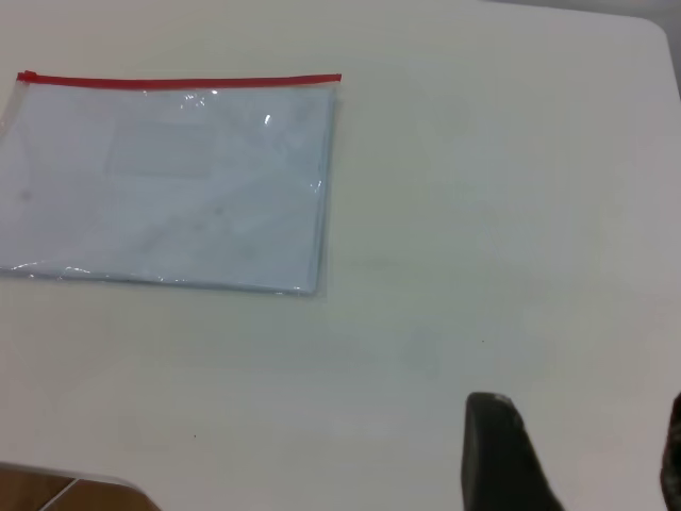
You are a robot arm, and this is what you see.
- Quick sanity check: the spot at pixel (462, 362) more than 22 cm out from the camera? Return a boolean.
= True
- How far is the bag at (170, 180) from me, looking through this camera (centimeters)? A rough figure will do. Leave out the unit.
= 58
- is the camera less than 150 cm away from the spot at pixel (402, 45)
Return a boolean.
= True
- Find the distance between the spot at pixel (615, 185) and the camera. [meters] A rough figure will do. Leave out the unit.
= 0.58
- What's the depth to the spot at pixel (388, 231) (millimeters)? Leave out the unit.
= 552
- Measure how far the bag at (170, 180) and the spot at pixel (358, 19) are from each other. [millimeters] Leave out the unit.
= 277
